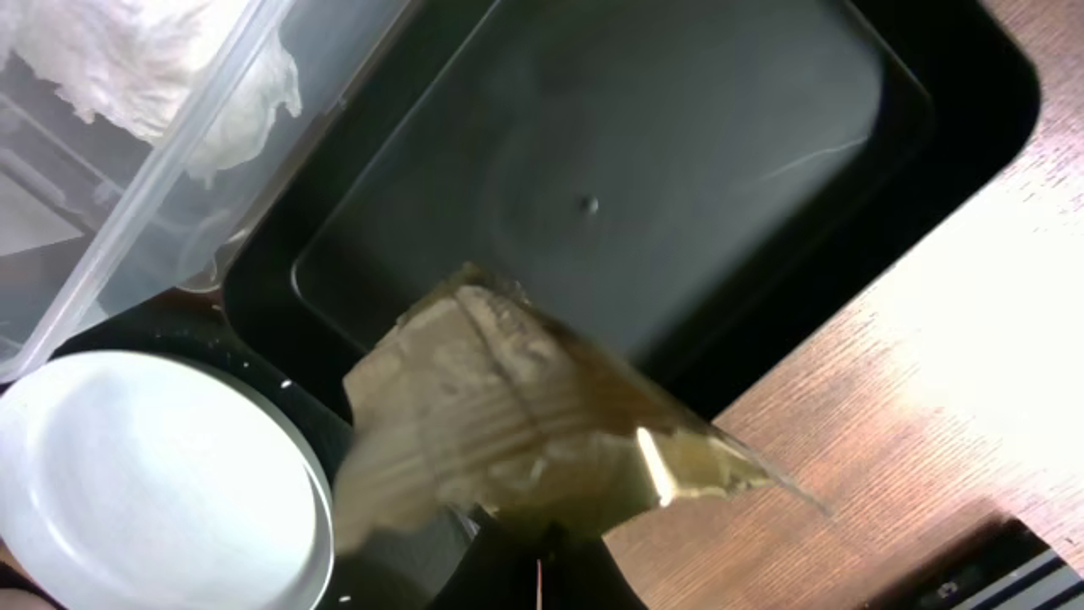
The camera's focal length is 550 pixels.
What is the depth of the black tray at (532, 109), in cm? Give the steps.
Actual span: about 25.7 cm
Edges: (273, 209), (951, 209)
Span in the image = 951 - 273 = 678 px
Depth = focal length * actual span / span in the image = 550 * 25.7 / 678 = 20.8 cm
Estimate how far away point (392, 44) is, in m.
0.20
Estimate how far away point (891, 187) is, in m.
0.23
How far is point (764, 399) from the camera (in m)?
0.26
